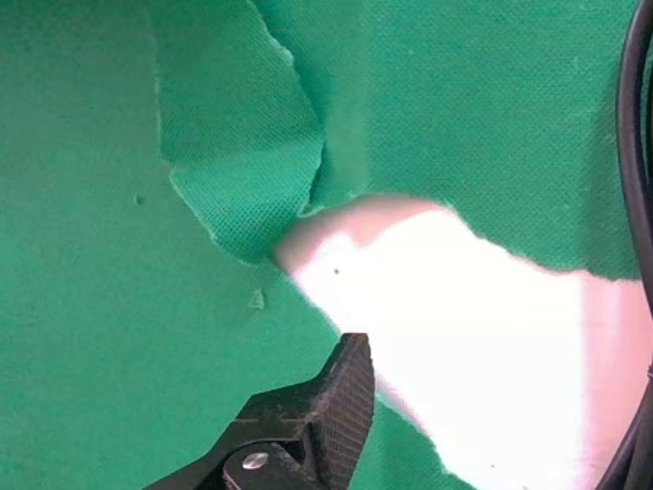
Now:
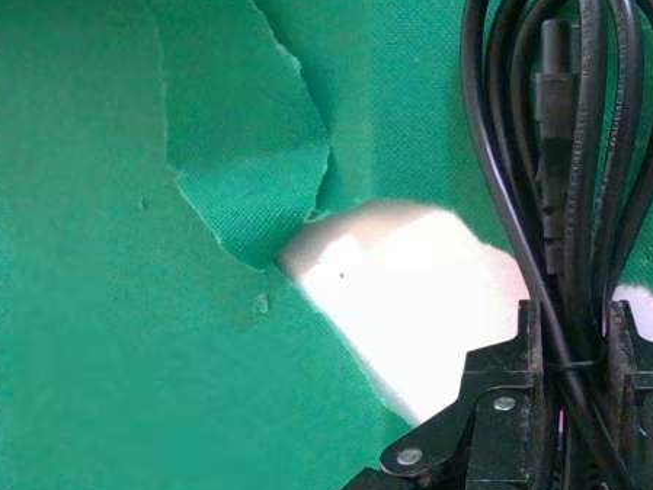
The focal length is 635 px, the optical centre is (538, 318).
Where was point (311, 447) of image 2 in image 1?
hidden
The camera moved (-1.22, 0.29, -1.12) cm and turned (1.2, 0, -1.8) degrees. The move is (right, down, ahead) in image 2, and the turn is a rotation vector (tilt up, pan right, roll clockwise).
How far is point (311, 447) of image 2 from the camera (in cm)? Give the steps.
In image 1: hidden, so can't triangulate
Depth ≈ 25.3 cm
